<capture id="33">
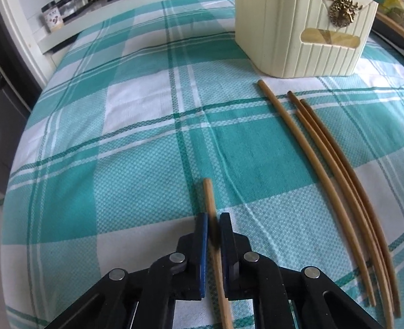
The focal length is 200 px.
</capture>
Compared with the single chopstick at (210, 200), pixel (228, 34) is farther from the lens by 131 mm.
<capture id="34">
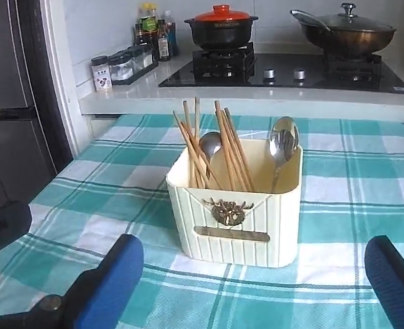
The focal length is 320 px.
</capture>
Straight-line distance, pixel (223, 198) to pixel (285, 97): 501 mm.
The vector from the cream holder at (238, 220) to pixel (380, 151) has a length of 418 mm.
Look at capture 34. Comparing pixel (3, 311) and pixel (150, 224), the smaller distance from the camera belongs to pixel (3, 311).
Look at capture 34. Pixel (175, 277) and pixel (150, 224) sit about 120 mm from each other.
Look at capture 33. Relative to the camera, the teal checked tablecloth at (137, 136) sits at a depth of 170 mm.
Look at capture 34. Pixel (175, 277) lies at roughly 405 mm from the camera.
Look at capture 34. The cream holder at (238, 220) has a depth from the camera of 363 mm.
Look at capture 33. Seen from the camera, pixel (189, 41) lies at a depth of 259 mm.
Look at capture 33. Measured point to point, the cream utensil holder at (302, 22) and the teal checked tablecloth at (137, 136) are 192 mm apart.
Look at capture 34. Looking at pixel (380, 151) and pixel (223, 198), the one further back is pixel (380, 151).
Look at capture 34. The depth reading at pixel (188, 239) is 411 mm.
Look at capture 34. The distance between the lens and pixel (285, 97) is 770 mm.
